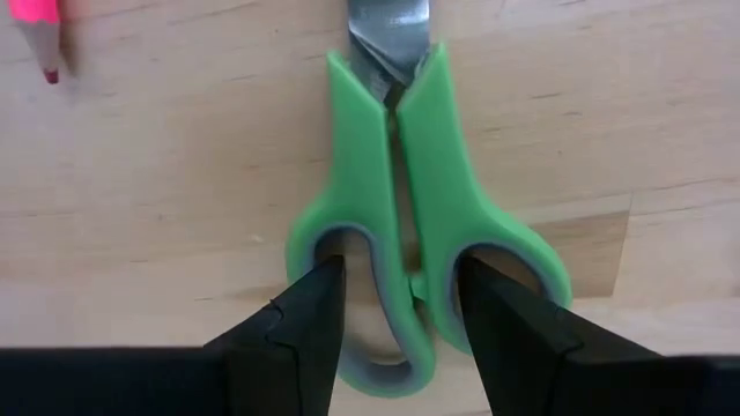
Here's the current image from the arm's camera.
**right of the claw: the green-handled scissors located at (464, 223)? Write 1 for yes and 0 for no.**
1

